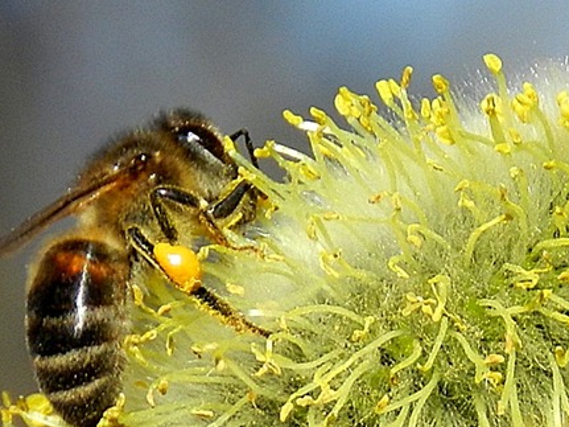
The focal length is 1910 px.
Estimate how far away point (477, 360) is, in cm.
6.6
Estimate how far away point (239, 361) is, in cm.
6.9
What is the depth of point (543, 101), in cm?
6.7
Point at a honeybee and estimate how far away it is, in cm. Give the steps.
Pixel: (120, 241)
Edges: (38, 386), (210, 124)
Size in pixels = sqrt((210 - 38)^2 + (386 - 124)^2) = 313 px
Actual size ≈ 1.2 cm
Depth = focal length * actual size / size in pixels = 1910 * 1.2 / 313 = 7.3 cm
